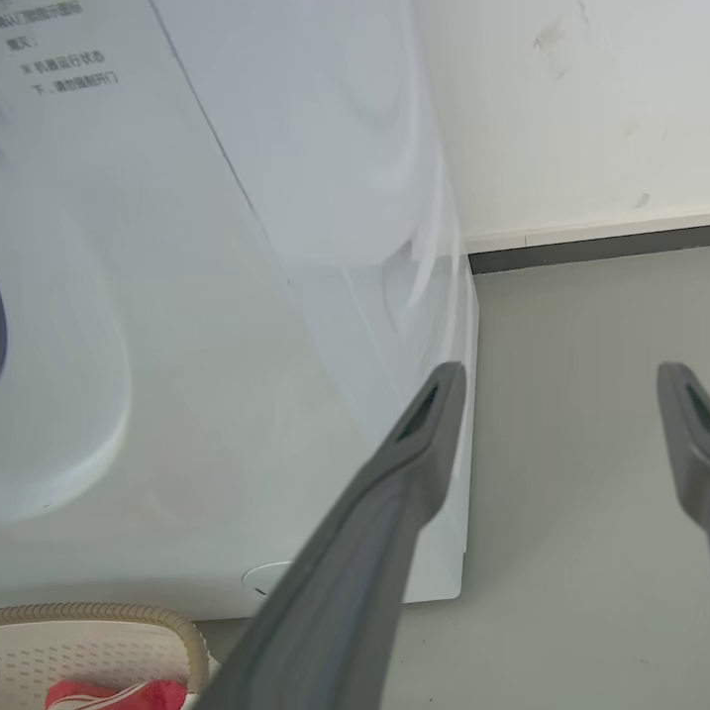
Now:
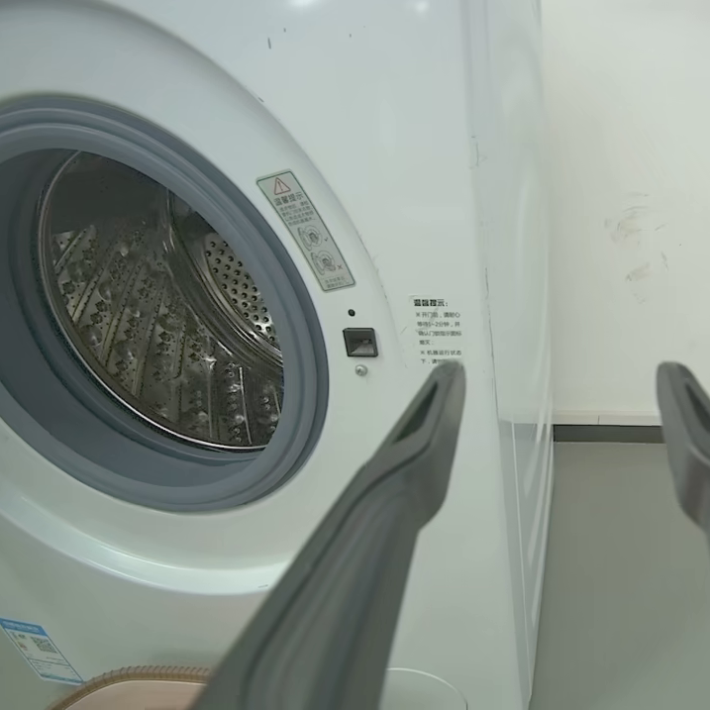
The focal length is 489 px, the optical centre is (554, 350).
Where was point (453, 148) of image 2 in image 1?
out of view
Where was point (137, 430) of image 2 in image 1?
out of view
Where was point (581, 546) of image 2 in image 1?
[515, 383]
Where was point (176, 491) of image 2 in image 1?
out of view
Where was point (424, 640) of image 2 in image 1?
[294, 533]
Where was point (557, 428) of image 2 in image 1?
[474, 258]
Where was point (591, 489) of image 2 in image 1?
[522, 321]
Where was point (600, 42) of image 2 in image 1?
out of view
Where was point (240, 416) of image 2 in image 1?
hidden
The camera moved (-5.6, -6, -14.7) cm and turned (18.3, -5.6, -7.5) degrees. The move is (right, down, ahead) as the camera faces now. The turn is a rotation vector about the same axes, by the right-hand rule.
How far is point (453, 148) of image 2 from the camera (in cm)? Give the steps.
Match in image 1: out of view, so can't triangulate
Depth ≈ 28.2 cm
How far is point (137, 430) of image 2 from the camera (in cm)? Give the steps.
Match in image 1: out of view, so can't triangulate
Depth ≈ 49.9 cm
